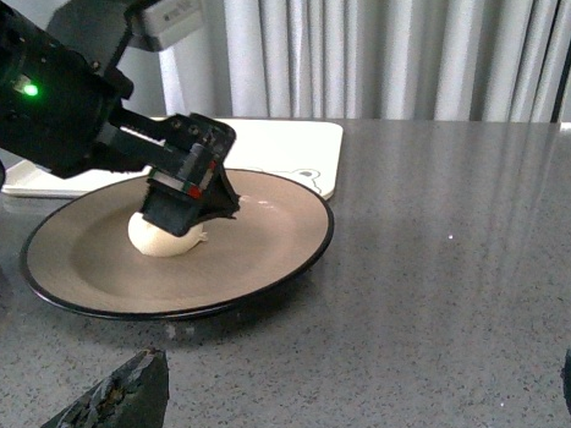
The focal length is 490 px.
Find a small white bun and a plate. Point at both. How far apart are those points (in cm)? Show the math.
Small white bun: at (151, 240), depth ≈ 36.4 cm
Plate: at (83, 265), depth ≈ 34.7 cm
Offset across the image ≈ 4.7 cm
Depth offset = 36.4 − 34.7 = 1.7 cm
Total distance = √(offset across the image² + depth offset²) = √(4.7² + 1.7²) = 5.0 cm
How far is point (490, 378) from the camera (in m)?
0.297
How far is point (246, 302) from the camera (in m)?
0.290
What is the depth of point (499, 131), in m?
0.723
